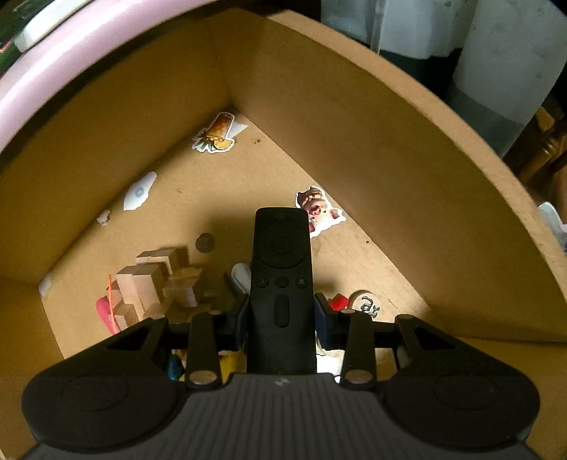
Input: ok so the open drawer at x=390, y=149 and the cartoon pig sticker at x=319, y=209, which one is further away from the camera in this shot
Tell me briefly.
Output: The farther one is the cartoon pig sticker.
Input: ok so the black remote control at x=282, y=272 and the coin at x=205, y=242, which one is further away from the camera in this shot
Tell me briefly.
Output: The farther one is the coin.
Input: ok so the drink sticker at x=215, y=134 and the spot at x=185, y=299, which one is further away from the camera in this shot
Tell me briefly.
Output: The farther one is the drink sticker at x=215, y=134.
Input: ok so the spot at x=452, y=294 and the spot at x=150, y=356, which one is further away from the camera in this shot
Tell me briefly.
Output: The farther one is the spot at x=452, y=294.
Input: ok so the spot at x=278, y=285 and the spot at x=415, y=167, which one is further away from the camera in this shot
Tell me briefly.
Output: The farther one is the spot at x=278, y=285.
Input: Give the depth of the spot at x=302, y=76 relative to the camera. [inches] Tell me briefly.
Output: It's 5.2 inches away.
